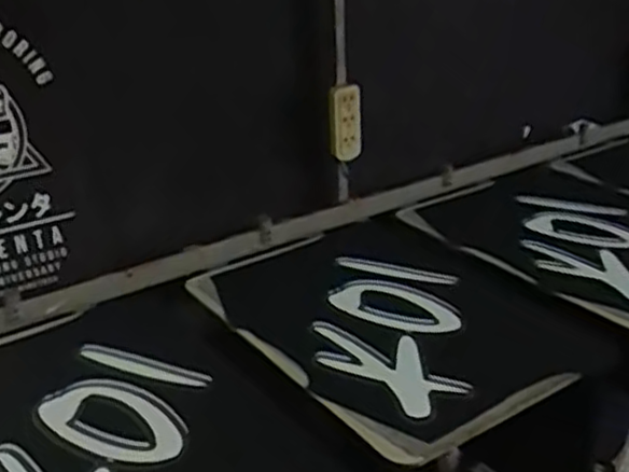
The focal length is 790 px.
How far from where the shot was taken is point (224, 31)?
1.495 meters

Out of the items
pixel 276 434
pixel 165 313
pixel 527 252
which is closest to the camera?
pixel 276 434

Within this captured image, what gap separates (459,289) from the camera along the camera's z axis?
48.90 inches

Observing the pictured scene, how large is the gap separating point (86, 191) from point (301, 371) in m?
0.491

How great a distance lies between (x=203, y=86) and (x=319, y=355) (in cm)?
66.4

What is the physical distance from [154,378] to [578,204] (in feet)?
2.847

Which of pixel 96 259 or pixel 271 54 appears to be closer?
pixel 96 259

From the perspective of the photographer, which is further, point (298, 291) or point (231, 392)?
point (298, 291)

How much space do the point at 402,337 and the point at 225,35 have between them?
0.710 m

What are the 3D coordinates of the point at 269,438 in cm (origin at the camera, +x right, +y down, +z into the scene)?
(-5.8, 26.0, 101.3)

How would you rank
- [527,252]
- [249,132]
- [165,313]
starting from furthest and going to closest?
1. [249,132]
2. [527,252]
3. [165,313]

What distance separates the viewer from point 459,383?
3.335ft

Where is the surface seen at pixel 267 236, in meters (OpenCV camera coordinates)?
(-0.083, 0.001, 1.399)

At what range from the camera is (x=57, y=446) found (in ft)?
3.075

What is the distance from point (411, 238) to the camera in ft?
4.906

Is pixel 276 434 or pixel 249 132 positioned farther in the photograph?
pixel 249 132

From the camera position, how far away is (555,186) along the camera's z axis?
5.232 ft

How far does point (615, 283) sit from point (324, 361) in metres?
0.517

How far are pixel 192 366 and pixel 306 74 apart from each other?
632mm

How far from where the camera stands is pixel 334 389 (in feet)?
3.372

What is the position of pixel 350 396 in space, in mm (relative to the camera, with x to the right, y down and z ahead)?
(47, 207, 1017)

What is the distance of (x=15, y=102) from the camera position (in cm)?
119.1

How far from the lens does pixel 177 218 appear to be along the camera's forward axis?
146.9 centimetres
